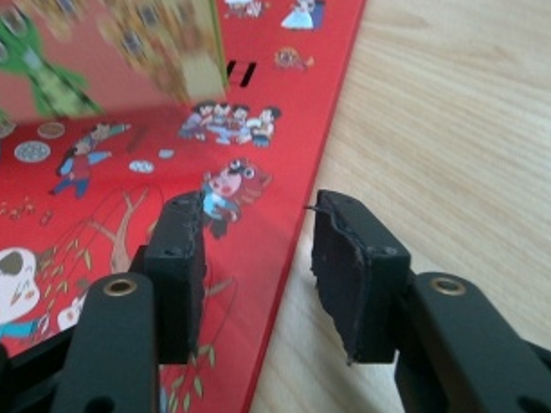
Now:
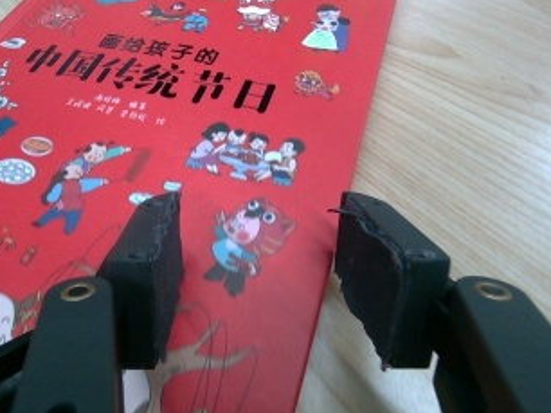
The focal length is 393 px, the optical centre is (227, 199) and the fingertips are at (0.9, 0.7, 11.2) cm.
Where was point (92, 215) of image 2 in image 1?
[99, 182]
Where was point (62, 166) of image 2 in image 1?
[72, 145]
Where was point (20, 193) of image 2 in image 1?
[38, 169]
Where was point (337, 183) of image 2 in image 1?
[311, 142]
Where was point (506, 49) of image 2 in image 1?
[474, 15]
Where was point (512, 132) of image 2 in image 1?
[477, 89]
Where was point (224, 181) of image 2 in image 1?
[210, 146]
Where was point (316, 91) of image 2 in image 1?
[292, 65]
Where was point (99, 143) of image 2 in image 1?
[104, 123]
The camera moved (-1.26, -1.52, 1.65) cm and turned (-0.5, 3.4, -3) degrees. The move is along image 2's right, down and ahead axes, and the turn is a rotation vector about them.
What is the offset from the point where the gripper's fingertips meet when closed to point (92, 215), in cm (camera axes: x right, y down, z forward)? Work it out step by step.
Match in image 1: (99, 182)
Lens distortion: small
Without the rotation = (99, 182) rotated by (0.5, -3.4, 3) degrees = (74, 171)
Shift in y = 171 - 215 = -44 px
Pixels from centre = 171 - 199 = -28 px
Depth = (focal length * move down - pixels from centre * move ahead) / shift = (393 * (-1.52) - (-28) * 1.65) / (-44) = (-597.36 - (-46.2)) / (-44) = -551.16 / (-44) = 12.5 cm
Right of the camera = (x - centre x) * depth / focal length = (92 - 227) * 12.5 / 393 = -4.3 cm
Down from the camera = (y - centre y) * depth / focal length = (215 - 199) * 12.5 / 393 = 0.5 cm
Offset = (right, down, depth) - fingertips = (-4.3, 0.5, 12.5) - (0.9, 0.7, 11.2) = (-5.2, -0.2, 1.3) cm
Between the fingers? no
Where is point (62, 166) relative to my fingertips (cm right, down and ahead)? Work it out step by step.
Match in image 1: (72, 145)
Lens distortion: small
Without the rotation = (72, 145) rotated by (0.5, -3.4, 3) degrees = (47, 131)
Shift in y = 131 - 166 = -35 px
Pixels from centre = 131 - 199 = -68 px
Depth = (focal length * move down - pixels from centre * move ahead) / shift = (393 * (-1.52) - (-68) * 1.65) / (-35) = (-597.36 - (-112.2)) / (-35) = -485.16 / (-35) = 13.9 cm
Right of the camera = (x - centre x) * depth / focal length = (62 - 227) * 13.9 / 393 = -5.8 cm
Down from the camera = (y - centre y) * depth / focal length = (166 - 199) * 13.9 / 393 = -1.2 cm
Offset = (right, down, depth) - fingertips = (-5.8, -1.2, 13.9) - (0.9, 0.7, 11.2) = (-6.7, -1.9, 2.7) cm
Between the fingers? no
